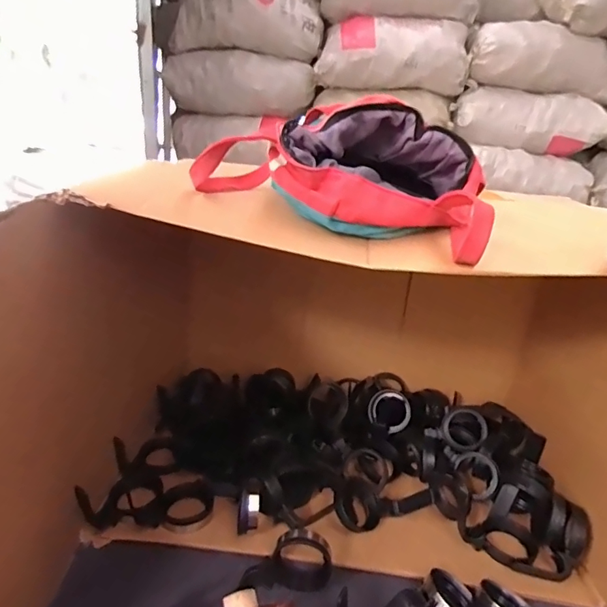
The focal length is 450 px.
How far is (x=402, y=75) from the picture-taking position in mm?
2470

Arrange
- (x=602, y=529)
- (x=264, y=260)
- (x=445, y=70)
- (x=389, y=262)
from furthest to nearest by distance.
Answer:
(x=445, y=70) > (x=264, y=260) > (x=602, y=529) > (x=389, y=262)

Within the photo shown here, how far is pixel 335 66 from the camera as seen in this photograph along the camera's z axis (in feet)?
8.161

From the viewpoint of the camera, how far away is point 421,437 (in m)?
0.757

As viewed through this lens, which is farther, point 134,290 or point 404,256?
point 134,290

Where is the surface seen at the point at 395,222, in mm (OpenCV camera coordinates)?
(95, -83, 465)

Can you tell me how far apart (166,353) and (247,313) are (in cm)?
19.3

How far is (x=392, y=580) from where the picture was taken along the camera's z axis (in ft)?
1.860

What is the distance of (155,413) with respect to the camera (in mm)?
722

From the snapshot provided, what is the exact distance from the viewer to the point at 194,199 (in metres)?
0.474

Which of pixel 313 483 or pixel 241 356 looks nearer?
pixel 313 483

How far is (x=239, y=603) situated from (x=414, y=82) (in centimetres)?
255.7

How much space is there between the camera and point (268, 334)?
2.851 feet

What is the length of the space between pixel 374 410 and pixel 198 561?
0.365m

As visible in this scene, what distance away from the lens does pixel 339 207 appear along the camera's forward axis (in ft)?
1.455

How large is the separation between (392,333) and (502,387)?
8.75 inches

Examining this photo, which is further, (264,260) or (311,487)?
(264,260)

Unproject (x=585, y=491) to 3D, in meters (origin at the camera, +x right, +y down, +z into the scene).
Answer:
(0.390, 0.259, 0.627)

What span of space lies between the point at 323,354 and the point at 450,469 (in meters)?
0.309

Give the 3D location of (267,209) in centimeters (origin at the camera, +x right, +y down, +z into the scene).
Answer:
(-4.0, -10.3, 49.8)

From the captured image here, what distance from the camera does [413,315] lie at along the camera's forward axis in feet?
2.738

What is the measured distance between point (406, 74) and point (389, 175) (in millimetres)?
1932

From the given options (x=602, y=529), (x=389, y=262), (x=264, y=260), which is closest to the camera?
(x=389, y=262)
